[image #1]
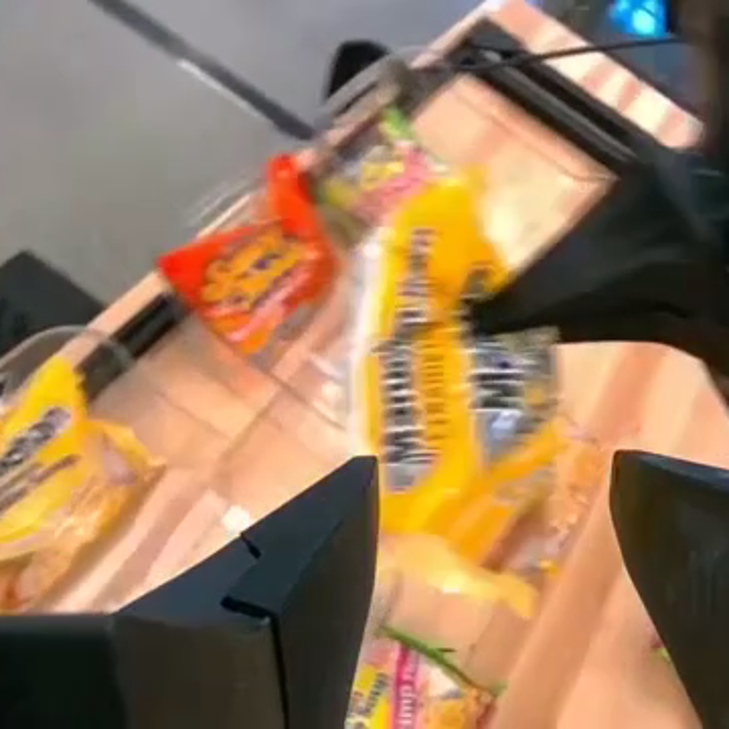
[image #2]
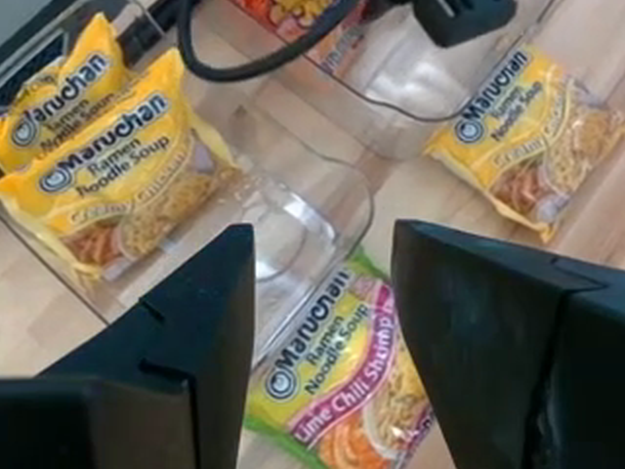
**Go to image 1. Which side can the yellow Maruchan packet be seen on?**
Left

